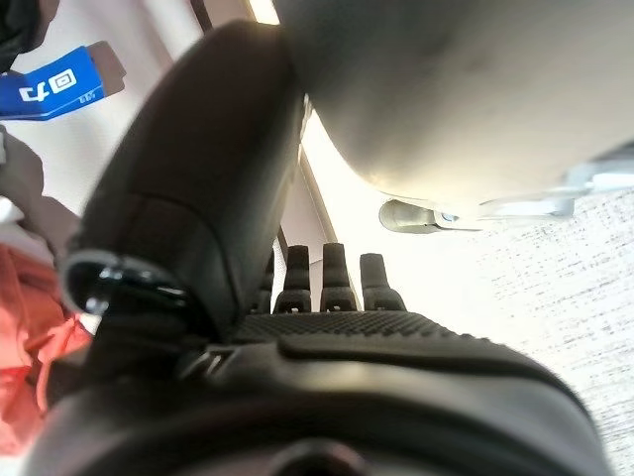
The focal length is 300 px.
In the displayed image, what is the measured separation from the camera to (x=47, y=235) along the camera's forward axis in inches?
10.28

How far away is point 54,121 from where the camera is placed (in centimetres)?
28.4

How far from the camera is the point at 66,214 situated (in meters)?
0.27

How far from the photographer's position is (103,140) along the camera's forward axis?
29.1cm

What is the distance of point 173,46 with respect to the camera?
38.1cm

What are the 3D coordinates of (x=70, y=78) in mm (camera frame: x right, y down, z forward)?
(-210, -146, 287)

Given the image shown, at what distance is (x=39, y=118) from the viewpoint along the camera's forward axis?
280 millimetres

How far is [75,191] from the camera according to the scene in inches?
10.84

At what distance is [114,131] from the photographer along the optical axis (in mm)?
296

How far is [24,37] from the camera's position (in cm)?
28.2
